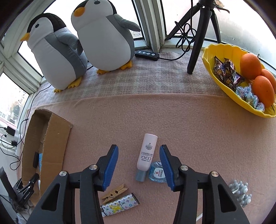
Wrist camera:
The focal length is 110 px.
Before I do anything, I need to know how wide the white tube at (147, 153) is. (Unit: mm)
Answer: 19 mm
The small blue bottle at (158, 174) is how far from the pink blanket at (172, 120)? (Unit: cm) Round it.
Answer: 9 cm
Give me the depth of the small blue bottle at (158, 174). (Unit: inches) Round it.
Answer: 5 in
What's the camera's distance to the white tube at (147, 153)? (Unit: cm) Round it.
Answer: 14 cm
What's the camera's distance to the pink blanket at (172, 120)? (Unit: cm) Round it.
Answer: 17 cm
